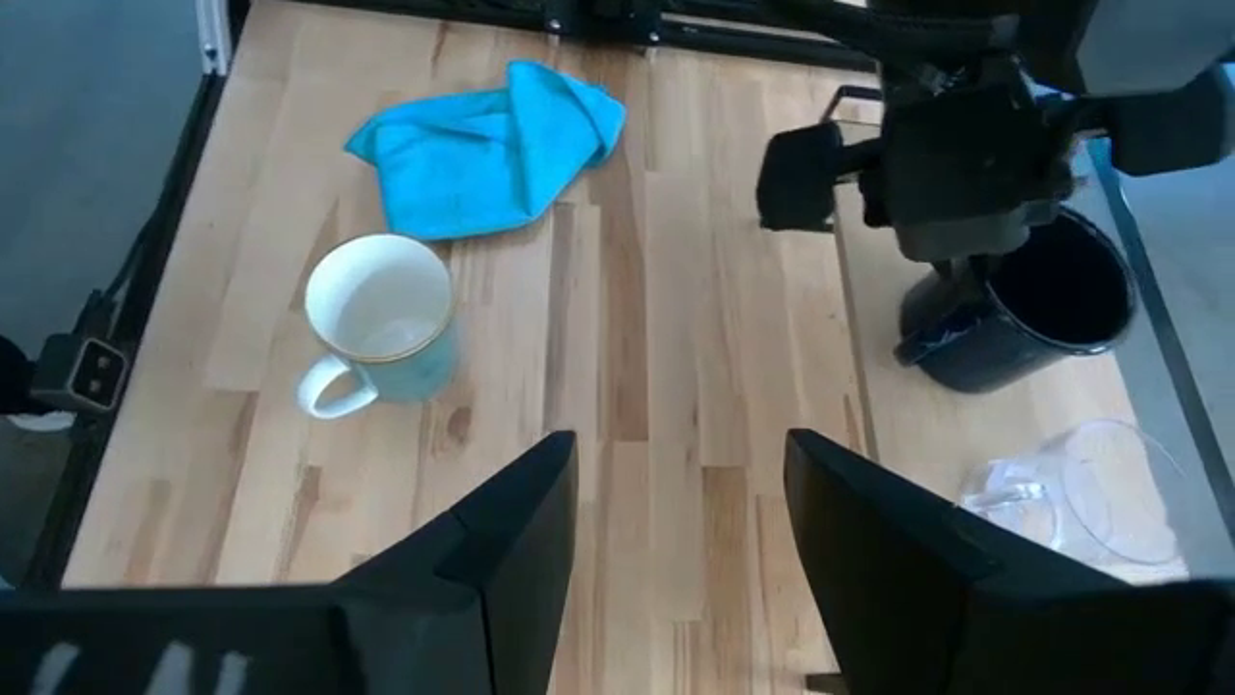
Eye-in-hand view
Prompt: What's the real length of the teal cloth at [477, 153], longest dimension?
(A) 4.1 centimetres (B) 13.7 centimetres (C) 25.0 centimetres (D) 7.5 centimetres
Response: C

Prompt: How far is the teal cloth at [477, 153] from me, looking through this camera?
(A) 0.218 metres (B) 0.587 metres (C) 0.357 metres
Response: B

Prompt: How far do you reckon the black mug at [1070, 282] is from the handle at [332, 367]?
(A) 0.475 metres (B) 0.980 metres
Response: A

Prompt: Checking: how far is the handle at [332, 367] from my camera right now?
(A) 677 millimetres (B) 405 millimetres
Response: B

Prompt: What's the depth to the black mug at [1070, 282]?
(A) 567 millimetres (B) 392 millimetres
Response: B

